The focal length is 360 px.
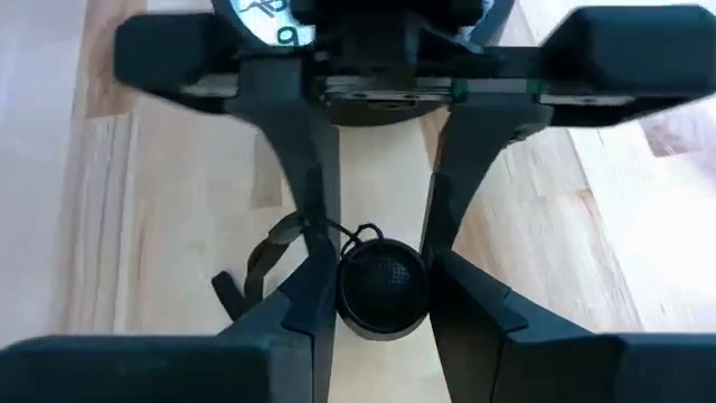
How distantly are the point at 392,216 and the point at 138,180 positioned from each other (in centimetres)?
14.1

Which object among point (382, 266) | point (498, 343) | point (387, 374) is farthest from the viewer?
point (387, 374)

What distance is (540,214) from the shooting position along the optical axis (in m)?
0.19

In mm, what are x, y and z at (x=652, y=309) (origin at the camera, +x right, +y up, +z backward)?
(147, -53, -178)

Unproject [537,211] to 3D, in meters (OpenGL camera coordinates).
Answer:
(0.096, -0.004, -0.193)

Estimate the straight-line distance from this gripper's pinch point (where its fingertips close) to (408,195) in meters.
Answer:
0.09

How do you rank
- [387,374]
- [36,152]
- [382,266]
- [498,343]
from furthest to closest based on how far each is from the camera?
[36,152]
[387,374]
[382,266]
[498,343]

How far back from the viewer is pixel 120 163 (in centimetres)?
20.3

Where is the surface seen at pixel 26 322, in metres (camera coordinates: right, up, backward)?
(-0.165, -0.060, -0.180)

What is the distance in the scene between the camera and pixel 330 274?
84 mm

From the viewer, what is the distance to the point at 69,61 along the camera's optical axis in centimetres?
22.1

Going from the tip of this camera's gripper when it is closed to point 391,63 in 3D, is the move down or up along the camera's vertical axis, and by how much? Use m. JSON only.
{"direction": "up", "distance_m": 0.055}

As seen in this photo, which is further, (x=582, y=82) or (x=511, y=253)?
(x=511, y=253)

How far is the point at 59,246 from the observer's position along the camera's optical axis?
191 millimetres

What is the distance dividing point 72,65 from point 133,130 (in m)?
0.06

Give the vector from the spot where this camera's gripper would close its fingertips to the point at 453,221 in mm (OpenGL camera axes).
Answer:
(19, 13, -2)

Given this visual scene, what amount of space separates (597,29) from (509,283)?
133 millimetres

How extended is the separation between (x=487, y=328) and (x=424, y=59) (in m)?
0.07

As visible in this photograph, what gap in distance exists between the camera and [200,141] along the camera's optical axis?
0.21 metres

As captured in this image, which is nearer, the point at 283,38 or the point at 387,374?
the point at 283,38

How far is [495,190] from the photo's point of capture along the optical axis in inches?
7.73

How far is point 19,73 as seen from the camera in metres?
0.22

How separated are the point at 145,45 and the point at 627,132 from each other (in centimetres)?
23.6

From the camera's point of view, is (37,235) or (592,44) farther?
(37,235)

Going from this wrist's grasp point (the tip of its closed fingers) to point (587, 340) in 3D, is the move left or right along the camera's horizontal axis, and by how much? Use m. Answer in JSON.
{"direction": "right", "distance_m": 0.018}

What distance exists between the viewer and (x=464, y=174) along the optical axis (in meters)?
0.11

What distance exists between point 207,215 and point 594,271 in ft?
0.67
